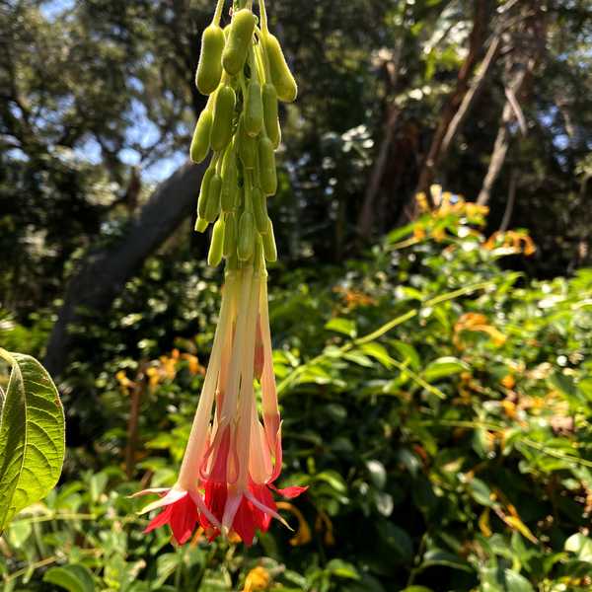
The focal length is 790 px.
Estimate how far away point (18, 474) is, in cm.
18.6
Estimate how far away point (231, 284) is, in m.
0.21
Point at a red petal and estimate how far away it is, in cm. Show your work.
Location: (184, 519)
Endpoints: (181, 544), (186, 495)
Span in pixels = √((186 - 181)² + (544 - 495)²) = 49 px
Physical span ≈ 1.3 cm
Depth = focal length · physical span / span in pixels = 790 · 1.3 / 49 = 21.0 cm
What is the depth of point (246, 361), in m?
0.21
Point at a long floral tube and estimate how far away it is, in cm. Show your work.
Location: (231, 427)
Endpoints: (211, 538), (257, 267)
Span in pixels = √((257 - 211)² + (538 - 267)²) = 275 px
Physical span ≈ 7.3 cm
Depth = focal length · physical span / span in pixels = 790 · 7.3 / 275 = 21.0 cm
